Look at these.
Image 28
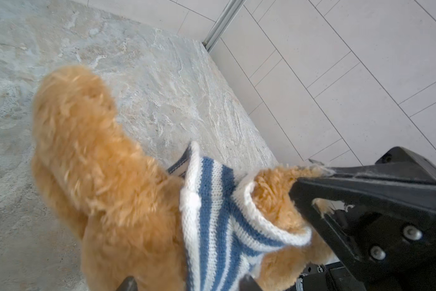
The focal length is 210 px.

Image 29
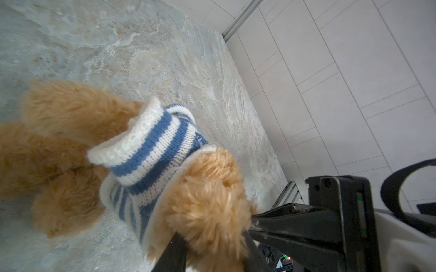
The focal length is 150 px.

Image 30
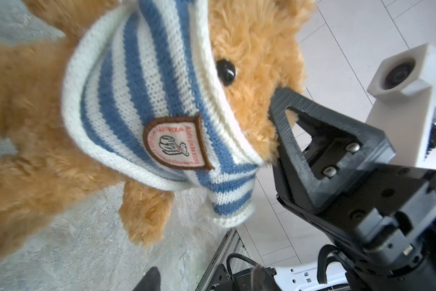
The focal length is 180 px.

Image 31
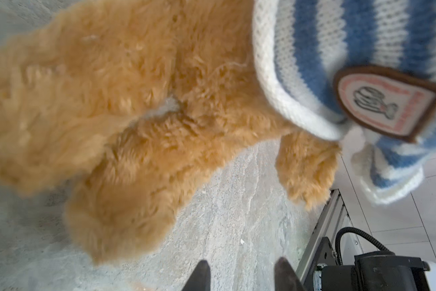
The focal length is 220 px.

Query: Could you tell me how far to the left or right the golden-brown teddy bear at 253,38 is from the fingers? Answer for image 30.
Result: right: 1.0 inches
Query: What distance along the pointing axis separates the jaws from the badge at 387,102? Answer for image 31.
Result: 0.4 inches
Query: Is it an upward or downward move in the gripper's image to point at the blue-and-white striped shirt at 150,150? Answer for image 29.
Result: up
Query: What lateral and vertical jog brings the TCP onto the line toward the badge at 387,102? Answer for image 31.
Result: right: 1.9 inches, then up: 2.6 inches
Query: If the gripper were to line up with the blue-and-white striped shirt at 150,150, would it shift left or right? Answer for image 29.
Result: left
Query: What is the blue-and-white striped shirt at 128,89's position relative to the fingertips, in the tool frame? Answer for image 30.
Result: left: 1.3 inches, then up: 3.2 inches, then forward: 1.1 inches
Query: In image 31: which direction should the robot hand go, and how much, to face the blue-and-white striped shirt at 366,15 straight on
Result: right: 1.5 inches, then up: 3.5 inches
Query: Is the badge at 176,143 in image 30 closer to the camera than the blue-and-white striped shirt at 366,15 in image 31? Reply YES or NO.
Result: NO
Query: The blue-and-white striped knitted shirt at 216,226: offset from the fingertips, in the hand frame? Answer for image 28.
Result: right: 0.7 inches, then up: 0.0 inches, then forward: 1.4 inches
